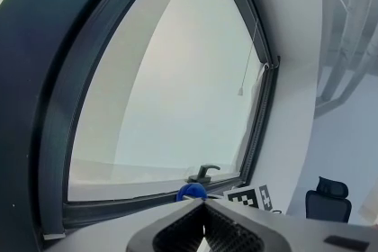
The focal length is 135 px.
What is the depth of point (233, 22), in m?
0.453
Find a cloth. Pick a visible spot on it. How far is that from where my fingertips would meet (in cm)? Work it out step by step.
Where the fingertips would meet: pixel (212, 193), depth ≈ 11.0 cm
Cloth: pixel (192, 192), depth ≈ 31.0 cm
Ahead = object depth − fingertip depth = 31.0 − 11.0 = 20.0 cm
Right of the fingertips ≈ -3.2 cm
Down from the fingertips ≈ 9.4 cm
Distance = √(ahead² + right² + down²) = √(20.0² + (-3.2)² + 9.4²) = 22.3 cm
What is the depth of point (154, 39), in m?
0.245
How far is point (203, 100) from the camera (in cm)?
42.1
